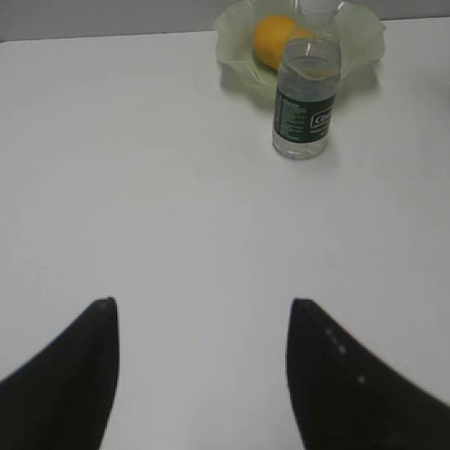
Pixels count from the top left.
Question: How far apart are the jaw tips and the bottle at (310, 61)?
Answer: Approximately 36.1 cm.

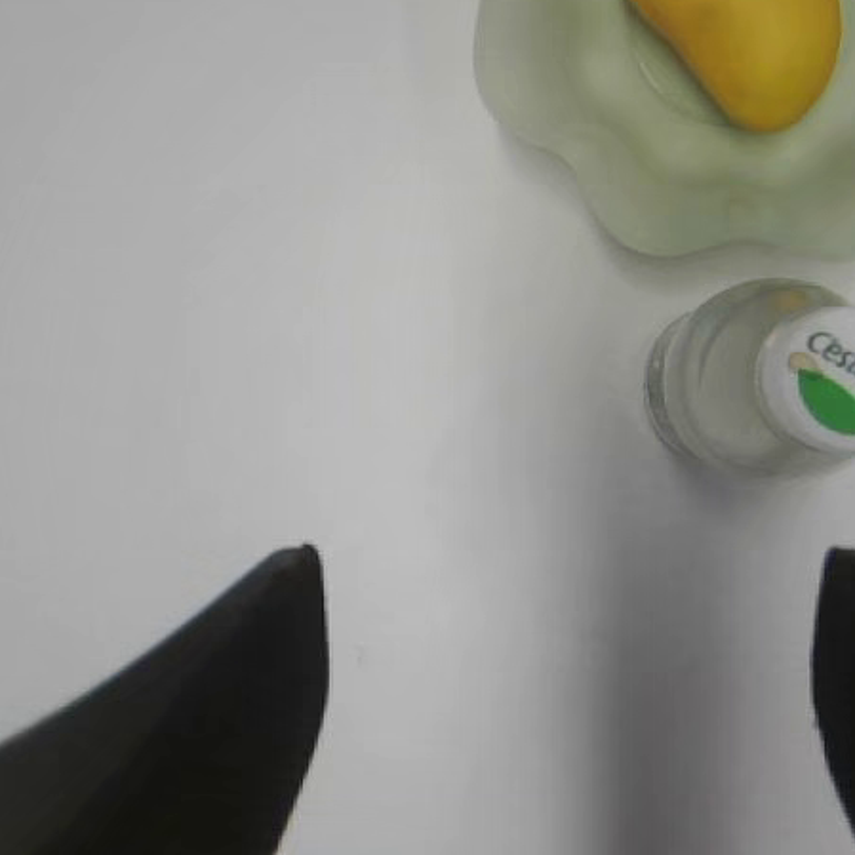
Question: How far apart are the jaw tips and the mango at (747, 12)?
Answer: Approximately 25.3 cm.

